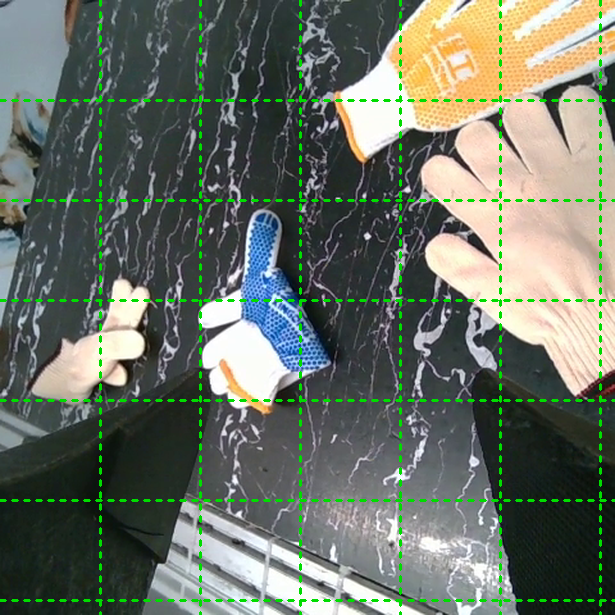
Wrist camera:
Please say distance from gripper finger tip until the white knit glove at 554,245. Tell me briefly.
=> 23.4 cm in a straight line.
